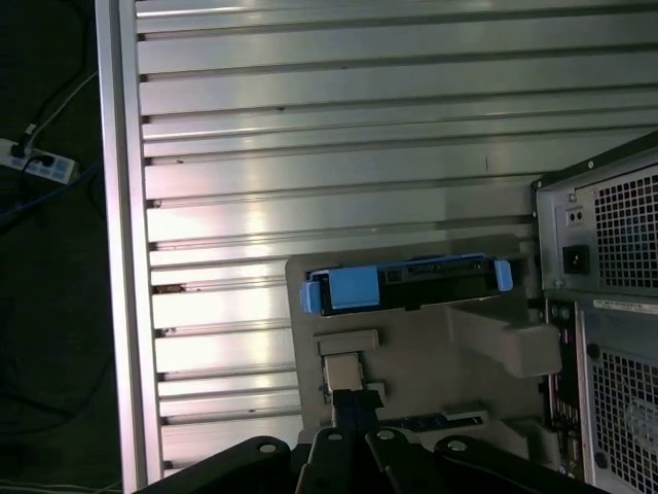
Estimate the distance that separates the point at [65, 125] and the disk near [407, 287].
About 135.1 centimetres
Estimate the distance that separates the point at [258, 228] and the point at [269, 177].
About 4.9 centimetres
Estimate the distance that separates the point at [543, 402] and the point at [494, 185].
About 20.6 centimetres
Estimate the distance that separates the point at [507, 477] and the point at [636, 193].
About 26.8 centimetres
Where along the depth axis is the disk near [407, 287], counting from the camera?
About 22.4 centimetres
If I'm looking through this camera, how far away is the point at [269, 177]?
About 38.3 centimetres
